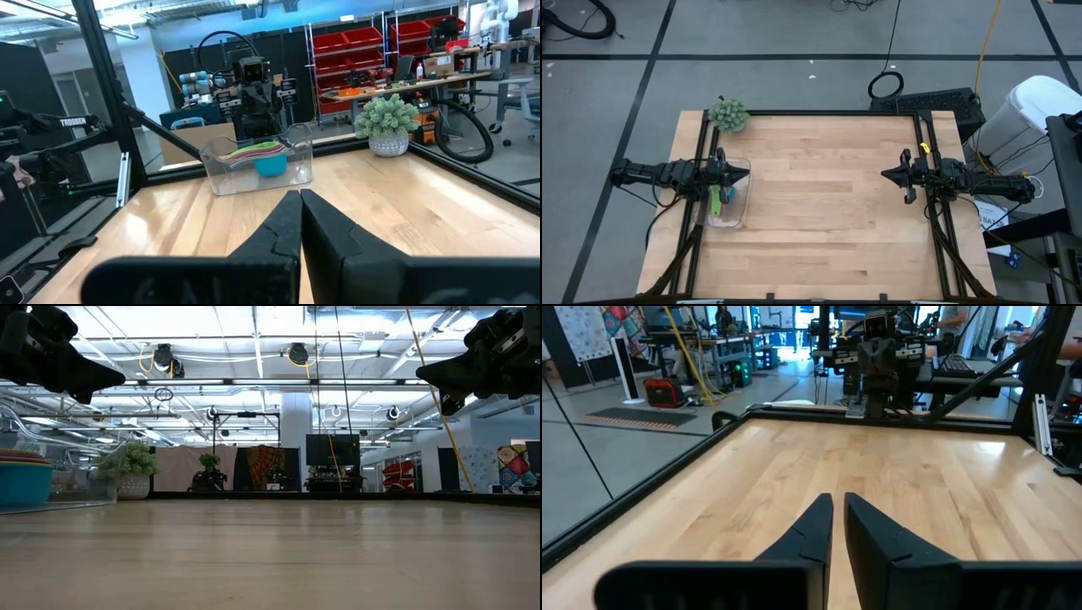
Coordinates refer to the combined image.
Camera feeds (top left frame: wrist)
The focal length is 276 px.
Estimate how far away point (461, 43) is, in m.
3.076
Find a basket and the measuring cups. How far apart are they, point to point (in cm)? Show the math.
Basket: at (221, 179), depth ≈ 59.0 cm
Measuring cups: at (268, 158), depth ≈ 56.6 cm
Gap across the image ≈ 11.1 cm
Depth gap = 59.0 − 56.6 = 2.4 cm
Total distance = √(gap across the image² + depth gap²) = √(11.1² + 2.4²) = 11.4 cm
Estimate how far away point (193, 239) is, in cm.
46.0
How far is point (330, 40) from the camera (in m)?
3.601
